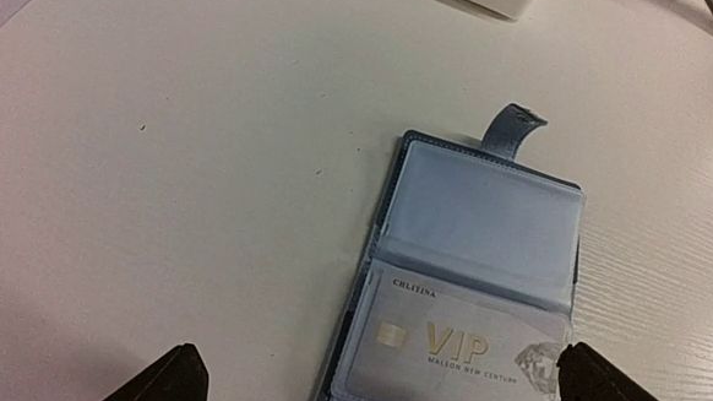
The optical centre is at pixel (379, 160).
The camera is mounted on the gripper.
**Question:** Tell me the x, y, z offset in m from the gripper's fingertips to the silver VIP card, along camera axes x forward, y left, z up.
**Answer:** 0.065, -0.029, -0.026

